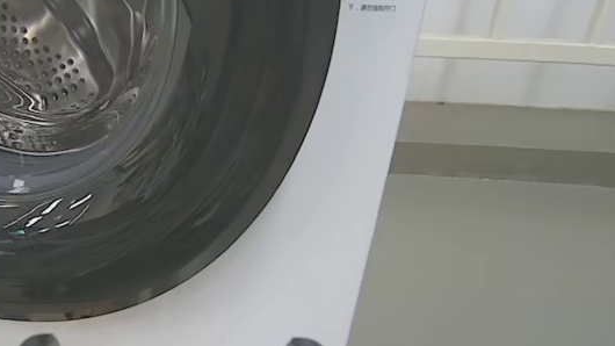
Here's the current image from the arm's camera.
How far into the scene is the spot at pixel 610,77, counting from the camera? 1431 millimetres
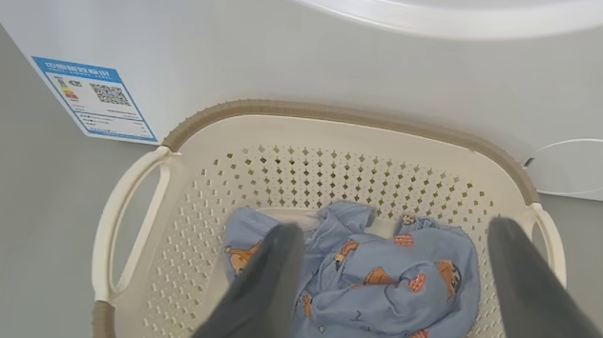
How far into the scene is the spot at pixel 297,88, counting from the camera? 373 millimetres
